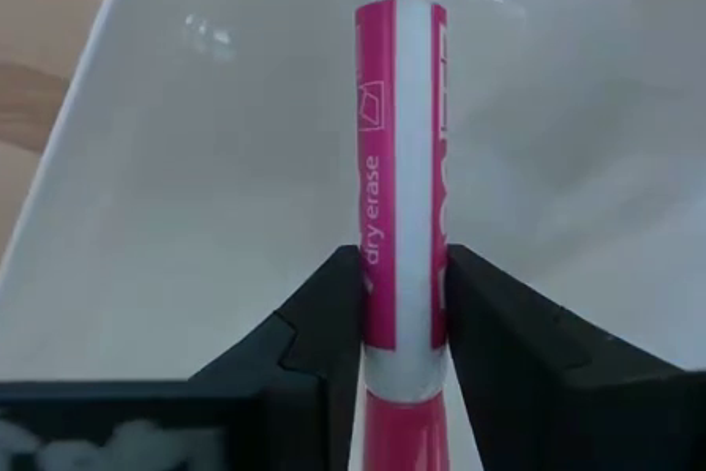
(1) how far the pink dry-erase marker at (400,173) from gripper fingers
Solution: 2.9 centimeters.
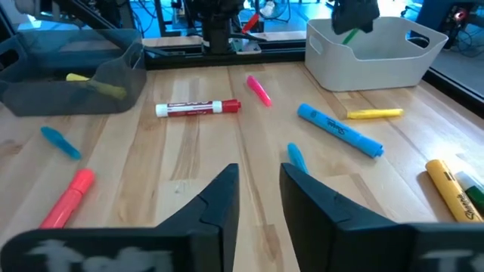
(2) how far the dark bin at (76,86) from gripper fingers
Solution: 33.0 centimeters.
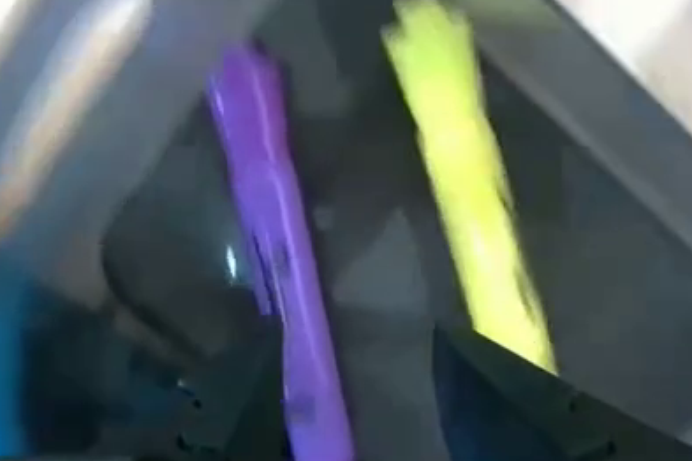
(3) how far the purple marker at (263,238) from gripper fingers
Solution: 5.0 centimeters.
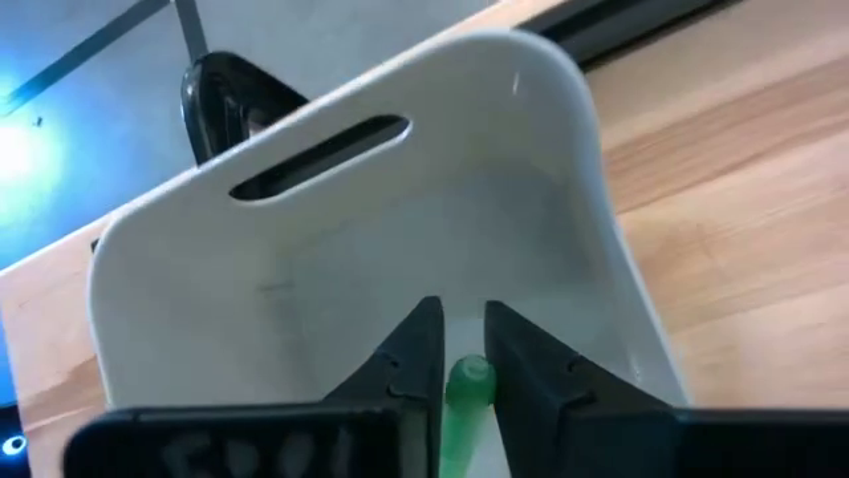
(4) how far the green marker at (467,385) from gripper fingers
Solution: 1.9 centimeters.
